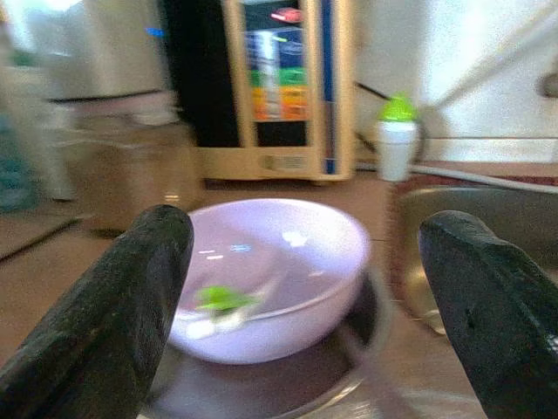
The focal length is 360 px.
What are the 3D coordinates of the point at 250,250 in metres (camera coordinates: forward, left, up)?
(0.263, 0.025, -0.030)

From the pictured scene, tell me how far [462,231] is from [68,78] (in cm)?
35.7

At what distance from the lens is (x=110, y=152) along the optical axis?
335 millimetres

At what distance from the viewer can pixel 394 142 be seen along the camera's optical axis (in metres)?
0.450

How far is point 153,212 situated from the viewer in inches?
3.63

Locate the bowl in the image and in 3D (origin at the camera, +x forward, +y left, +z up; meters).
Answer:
(270, 271), at (0.249, 0.010, -0.043)

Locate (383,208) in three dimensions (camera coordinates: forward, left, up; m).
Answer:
(0.405, -0.114, 0.002)

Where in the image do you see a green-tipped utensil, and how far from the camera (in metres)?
(222, 302), 0.166 metres

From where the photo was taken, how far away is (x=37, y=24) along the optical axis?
0.305m

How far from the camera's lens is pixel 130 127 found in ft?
1.098

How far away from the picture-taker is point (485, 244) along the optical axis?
7.3 cm

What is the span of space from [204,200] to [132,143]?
5.21 inches

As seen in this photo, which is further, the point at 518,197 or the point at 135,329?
the point at 518,197

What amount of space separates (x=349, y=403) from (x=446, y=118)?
18.16 inches

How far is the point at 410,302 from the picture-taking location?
260 mm

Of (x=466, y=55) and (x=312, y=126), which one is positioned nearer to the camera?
(x=312, y=126)

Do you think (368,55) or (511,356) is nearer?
(511,356)

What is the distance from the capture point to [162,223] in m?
0.087

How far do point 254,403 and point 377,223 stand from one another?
0.237 meters
